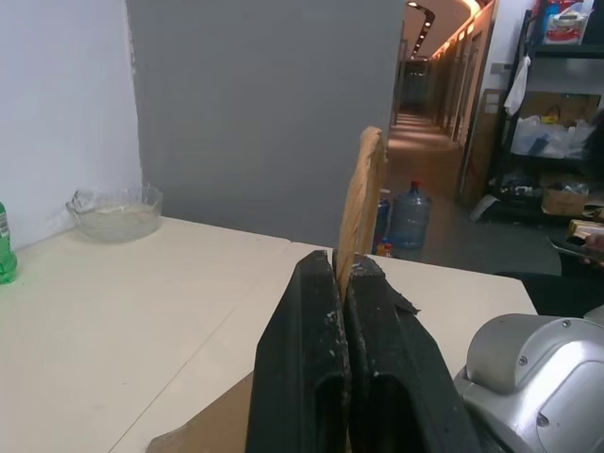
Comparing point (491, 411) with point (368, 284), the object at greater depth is point (491, 411).
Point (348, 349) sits 2.6 inches from the camera.
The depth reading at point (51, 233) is 25.6 inches.
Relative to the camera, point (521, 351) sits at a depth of 6.6 inches.
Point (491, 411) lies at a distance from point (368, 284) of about 5.5 inches.
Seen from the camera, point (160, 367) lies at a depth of 14.8 inches.
